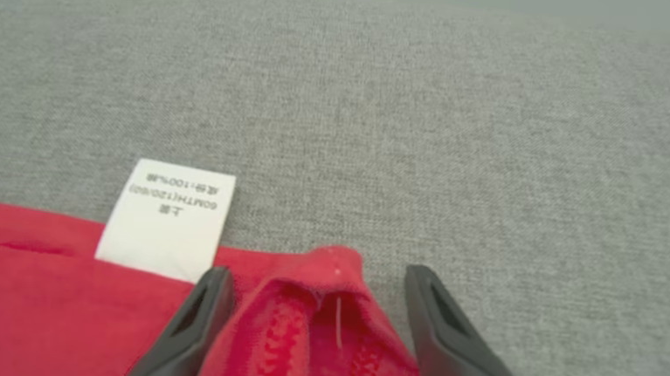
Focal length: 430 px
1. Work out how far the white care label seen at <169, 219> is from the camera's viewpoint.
From where the picture was taken, the white care label seen at <169, 219> is about 108 millimetres away.
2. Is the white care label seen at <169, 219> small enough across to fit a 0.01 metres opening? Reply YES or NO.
NO
